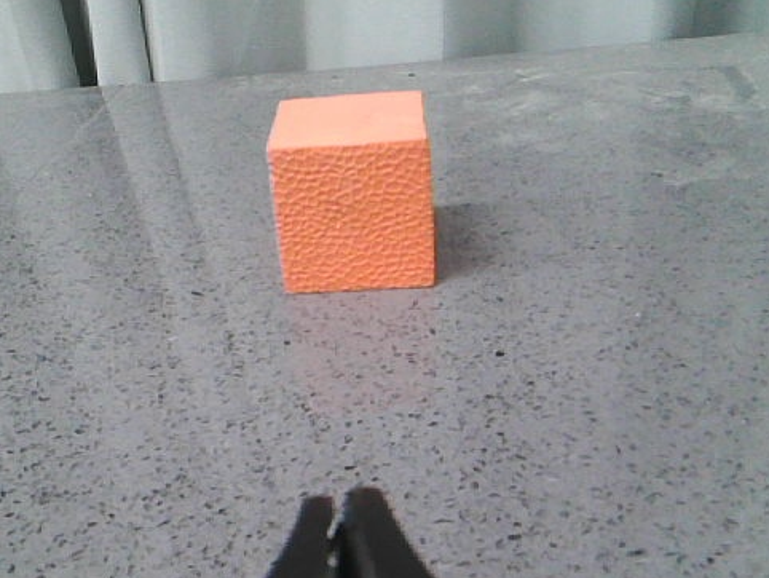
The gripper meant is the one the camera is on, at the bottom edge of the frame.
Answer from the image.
[request] How do I reposition the tool tip sideways and up or down so it's aimed at the orange cube?
[reply] Left 0.0 centimetres / up 3.3 centimetres.
[request] How far forward until the jaws are level with the orange cube?
[reply] 18.8 centimetres.
